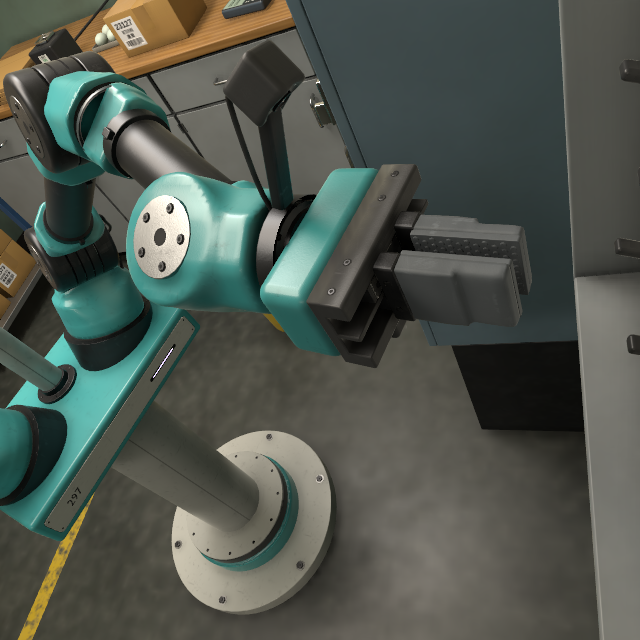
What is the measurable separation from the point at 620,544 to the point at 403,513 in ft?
3.86

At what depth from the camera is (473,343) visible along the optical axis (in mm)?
1235

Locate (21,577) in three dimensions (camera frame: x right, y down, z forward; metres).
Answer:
(-1.035, 0.893, 1.901)

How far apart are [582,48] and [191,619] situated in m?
1.69

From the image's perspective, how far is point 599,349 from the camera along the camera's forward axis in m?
0.51

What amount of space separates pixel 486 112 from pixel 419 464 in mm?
1098

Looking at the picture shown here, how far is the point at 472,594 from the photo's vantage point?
1352mm

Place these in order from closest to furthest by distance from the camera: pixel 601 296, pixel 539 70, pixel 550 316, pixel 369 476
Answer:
pixel 601 296 → pixel 539 70 → pixel 550 316 → pixel 369 476

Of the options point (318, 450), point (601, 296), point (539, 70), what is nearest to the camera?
point (601, 296)

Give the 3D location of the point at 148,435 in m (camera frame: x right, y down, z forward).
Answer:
(-0.370, 0.249, 1.183)

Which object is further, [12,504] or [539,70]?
[12,504]

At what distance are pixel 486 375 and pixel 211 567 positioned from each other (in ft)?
3.19

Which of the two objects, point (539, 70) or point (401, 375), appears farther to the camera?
point (401, 375)

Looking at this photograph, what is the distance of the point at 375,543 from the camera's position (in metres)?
1.51

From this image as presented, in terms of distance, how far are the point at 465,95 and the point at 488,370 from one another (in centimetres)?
74.0

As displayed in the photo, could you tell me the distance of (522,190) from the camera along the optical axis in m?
0.86

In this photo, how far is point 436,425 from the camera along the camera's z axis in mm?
1650

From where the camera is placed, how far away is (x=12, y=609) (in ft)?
6.03

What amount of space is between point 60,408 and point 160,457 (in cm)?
25.5

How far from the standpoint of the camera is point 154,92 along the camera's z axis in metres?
1.89

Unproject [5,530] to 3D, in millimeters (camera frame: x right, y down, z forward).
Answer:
(-1180, 790, 2056)

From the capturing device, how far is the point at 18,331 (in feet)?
9.27
